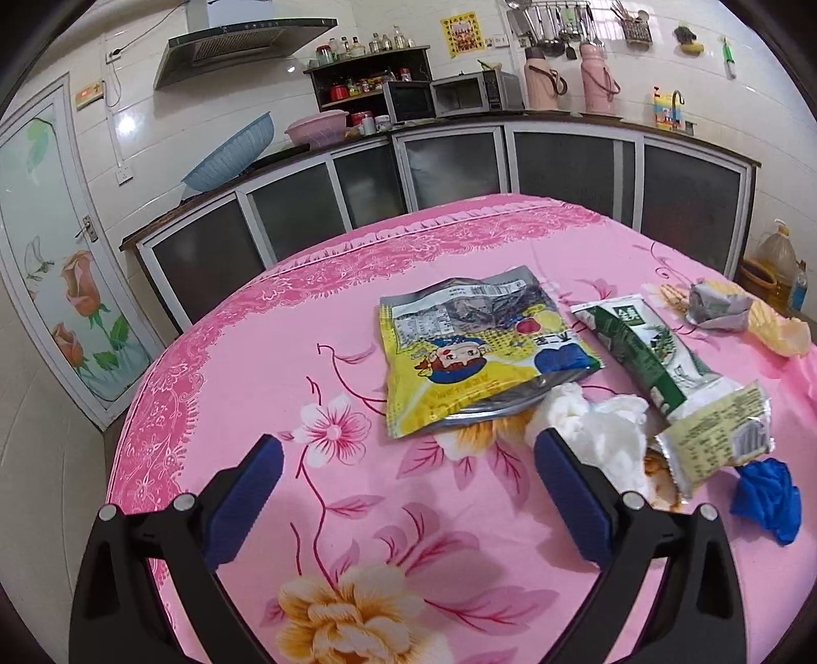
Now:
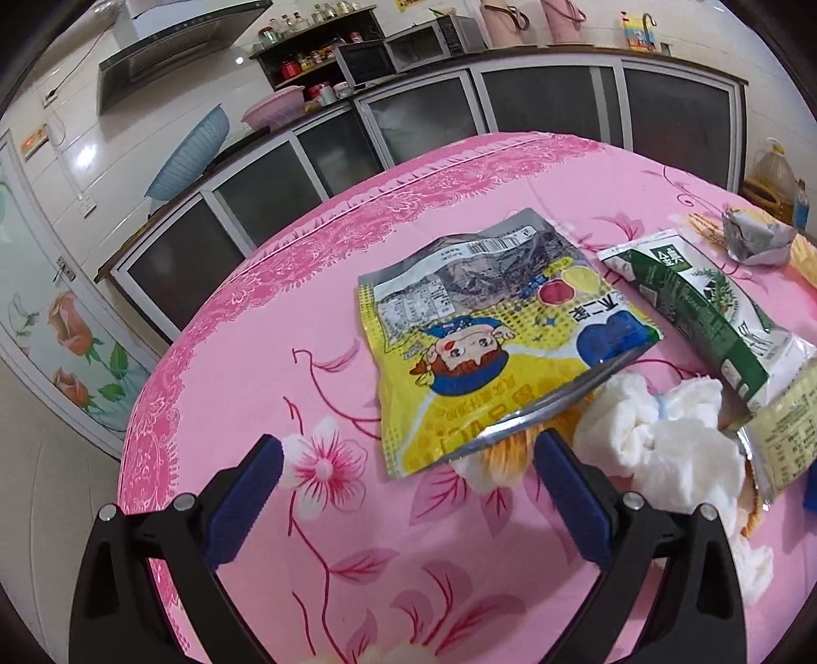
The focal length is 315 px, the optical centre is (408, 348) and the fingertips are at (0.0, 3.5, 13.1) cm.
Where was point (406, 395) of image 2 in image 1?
[410, 382]
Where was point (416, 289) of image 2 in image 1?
[426, 313]
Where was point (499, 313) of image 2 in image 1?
[485, 337]
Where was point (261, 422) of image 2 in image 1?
[286, 392]
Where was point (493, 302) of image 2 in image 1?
[482, 329]
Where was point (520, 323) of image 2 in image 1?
[499, 343]
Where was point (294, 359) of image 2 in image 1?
[318, 351]
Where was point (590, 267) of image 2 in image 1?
[557, 313]
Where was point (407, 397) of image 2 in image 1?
[410, 383]
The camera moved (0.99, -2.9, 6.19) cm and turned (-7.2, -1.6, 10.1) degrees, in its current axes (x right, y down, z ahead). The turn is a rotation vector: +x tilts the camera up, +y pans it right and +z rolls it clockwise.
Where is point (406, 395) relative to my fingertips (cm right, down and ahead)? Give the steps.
In image 1: (410, 382)
Lens distortion: small
With the camera's turn undone = (410, 382) rotated by (7.2, 1.6, -10.1) degrees = (421, 341)
Parallax in y = 341 − 395 = -54 px
Pixels from centre = 341 − 348 = -7 px
Depth = (focal length × move down − pixels from centre × move ahead) ÷ parallax = (315 × (-2.9) − (-7) × 6.19) ÷ (-54) = (-913.5 − (-43.33)) ÷ (-54) = -870.17 ÷ (-54) = 16.1 cm
Right of the camera = (x − centre x) × depth ÷ focal length = (406 − 408) × 16.1 ÷ 315 = -0.1 cm
Down from the camera = (y − centre y) × depth ÷ focal length = (395 − 348) × 16.1 ÷ 315 = 2.4 cm
From the fingertips = (right, down, depth) − fingertips = (-0.1, 2.4, 16.1) − (0.0, 3.5, 13.1) = (-0.1, -1.1, 3.0) cm
Between the fingers? no
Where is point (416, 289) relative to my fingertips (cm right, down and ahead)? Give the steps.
In image 1: (426, 313)
Lens distortion: small
With the camera's turn undone = (426, 313) rotated by (7.2, 1.6, -10.1) degrees = (425, 269)
Parallax in y = 269 − 289 = -20 px
Pixels from centre = 269 − 348 = -79 px
Depth = (focal length × move down − pixels from centre × move ahead) ÷ parallax = (315 × (-2.9) − (-79) × 6.19) ÷ (-20) = (-913.5 − (-489.01)) ÷ (-20) = -424.49 ÷ (-20) = 21.2 cm
Right of the camera = (x − centre x) × depth ÷ focal length = (416 − 408) × 21.2 ÷ 315 = 0.5 cm
Down from the camera = (y − centre y) × depth ÷ focal length = (289 − 348) × 21.2 ÷ 315 = -4.0 cm
From the fingertips = (right, down, depth) − fingertips = (0.5, -4.0, 21.2) − (0.0, 3.5, 13.1) = (0.5, -7.5, 8.1) cm
Between the fingers? no
